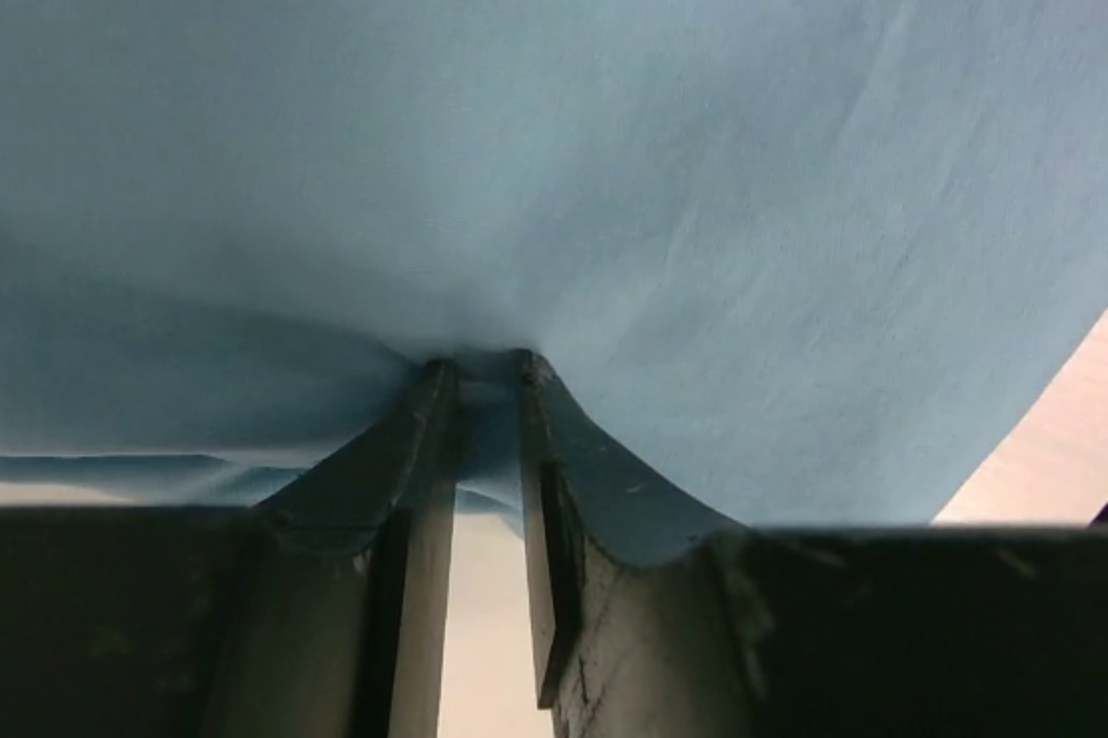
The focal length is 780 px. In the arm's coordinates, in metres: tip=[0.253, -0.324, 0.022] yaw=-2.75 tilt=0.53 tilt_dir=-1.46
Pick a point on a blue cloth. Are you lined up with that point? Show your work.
Blue cloth: pixel (470, 56)
Going straight down, the gripper lands at: (484, 376)
Offset right in the image ≈ -0.003 m
Offset up in the image ≈ 0.061 m
Image right, in the arm's axes = (cos(yaw), sin(yaw)) = (cos(-2.75), sin(-2.75)) = (-0.924, -0.382)
Image up, in the arm's axes = (-sin(yaw), cos(yaw)) = (0.382, -0.924)
Move = offset right × image right + offset up × image up = -0.003 × (-0.924, -0.382) + 0.061 × (0.382, -0.924) = (0.026, -0.055) m
Goal = tip + move = (0.253, -0.324) + (0.026, -0.055) = (0.279, -0.379) m
Distance to move = √(0.026² + (-0.055)²) = 0.061 m
Lined up (within 0.02 m)? 0.061 ≥ 0.02, so no
